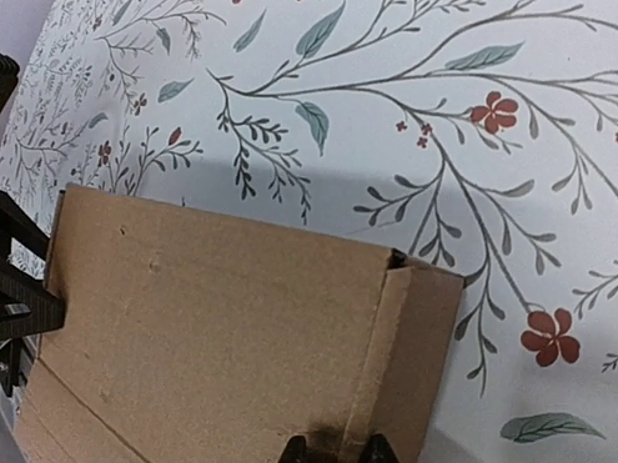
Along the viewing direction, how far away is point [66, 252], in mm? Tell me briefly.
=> The z-distance from the camera to point [66, 252] is 178 millimeters.
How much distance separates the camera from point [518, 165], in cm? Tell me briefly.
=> The range from the camera to point [518, 165] is 12.1 centimeters.
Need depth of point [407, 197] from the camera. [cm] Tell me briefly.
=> In camera coordinates, point [407, 197] has a depth of 14.1 centimeters.
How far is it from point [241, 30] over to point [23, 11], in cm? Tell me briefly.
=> From point [241, 30] to point [23, 11] it is 50.6 centimeters.
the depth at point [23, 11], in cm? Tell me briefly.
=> Point [23, 11] appears at a camera distance of 46.4 centimeters.
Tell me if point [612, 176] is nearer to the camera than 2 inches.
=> No
